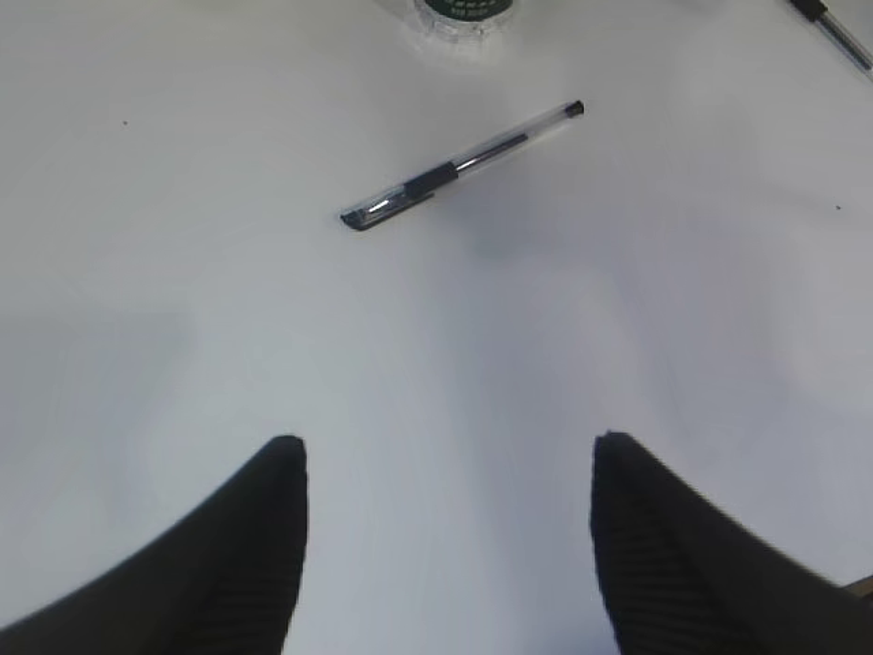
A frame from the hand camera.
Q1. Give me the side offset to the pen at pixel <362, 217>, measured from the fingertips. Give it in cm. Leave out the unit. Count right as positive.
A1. -4.5

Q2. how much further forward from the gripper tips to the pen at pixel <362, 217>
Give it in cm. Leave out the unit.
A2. 25.5

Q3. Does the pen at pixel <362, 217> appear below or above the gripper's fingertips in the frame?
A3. above

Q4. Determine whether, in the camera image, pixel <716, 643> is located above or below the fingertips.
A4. below

